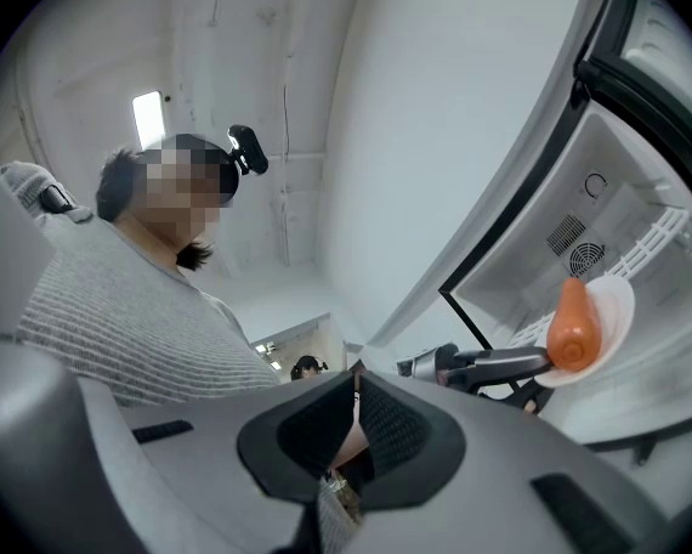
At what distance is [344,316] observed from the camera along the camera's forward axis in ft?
7.590

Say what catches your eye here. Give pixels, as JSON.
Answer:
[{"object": "rectangular ceiling light", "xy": [147, 114]}]

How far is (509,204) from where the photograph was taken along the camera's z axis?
18.9 centimetres

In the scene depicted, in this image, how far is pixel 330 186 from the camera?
5.708 feet

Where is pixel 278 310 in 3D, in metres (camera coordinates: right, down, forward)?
(-0.833, 0.408, 2.169)

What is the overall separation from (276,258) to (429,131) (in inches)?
95.03

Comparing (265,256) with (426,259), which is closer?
(426,259)

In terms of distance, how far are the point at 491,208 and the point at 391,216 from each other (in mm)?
647

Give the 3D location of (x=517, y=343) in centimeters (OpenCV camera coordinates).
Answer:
(31.3, 11.9, 24.5)

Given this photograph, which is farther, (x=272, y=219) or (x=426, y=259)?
(x=272, y=219)

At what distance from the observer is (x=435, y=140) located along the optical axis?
0.784 m

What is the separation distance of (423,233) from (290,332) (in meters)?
1.829

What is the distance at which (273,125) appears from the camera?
1281 millimetres

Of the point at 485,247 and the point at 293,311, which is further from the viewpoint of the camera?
the point at 293,311

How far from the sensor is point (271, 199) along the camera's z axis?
76.42 inches

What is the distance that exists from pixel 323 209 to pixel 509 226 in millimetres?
2001

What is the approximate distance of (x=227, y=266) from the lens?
7.084 ft

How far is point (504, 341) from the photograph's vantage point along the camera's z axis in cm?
27.7
